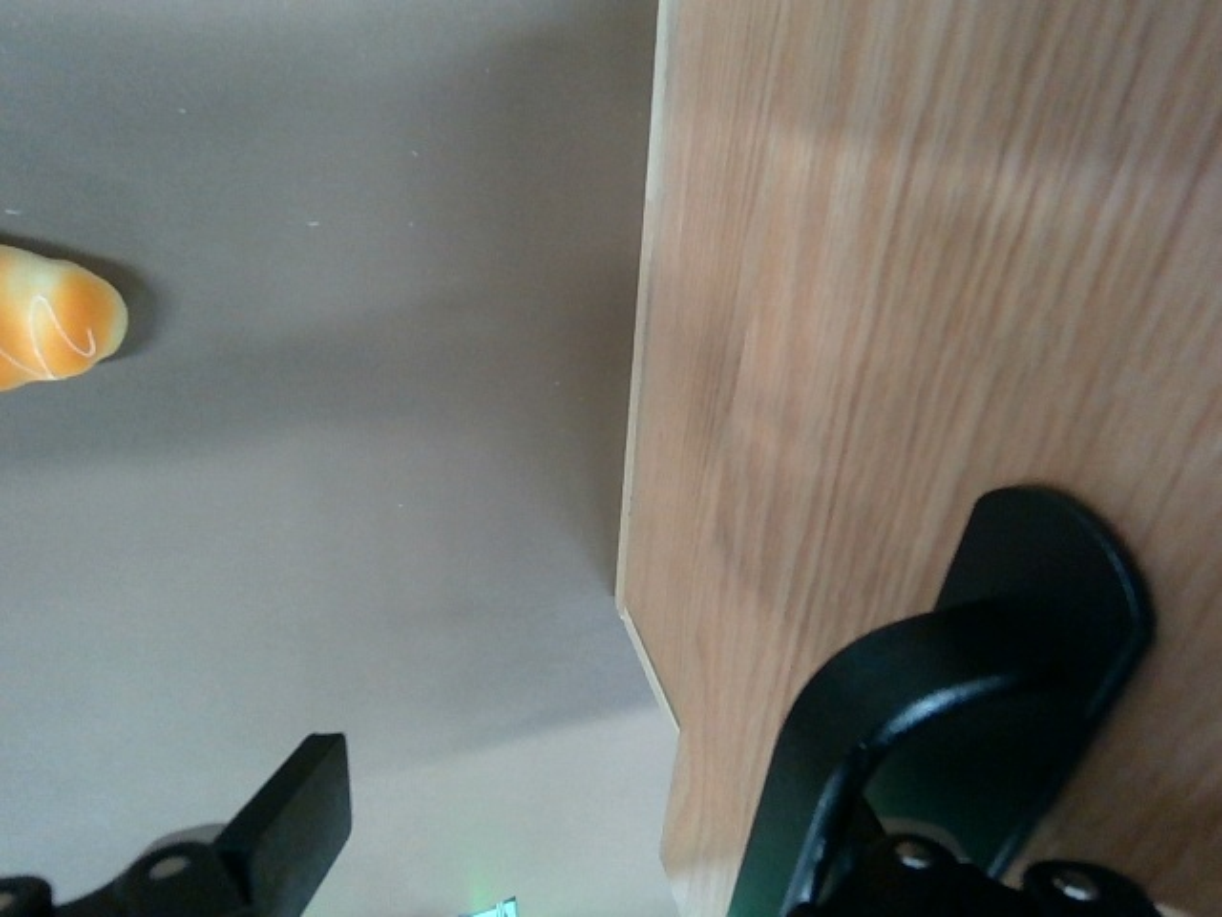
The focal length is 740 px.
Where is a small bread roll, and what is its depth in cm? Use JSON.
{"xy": [62, 314], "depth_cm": 25.8}
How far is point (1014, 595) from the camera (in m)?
0.119
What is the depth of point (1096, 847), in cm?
11.3
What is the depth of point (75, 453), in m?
0.310
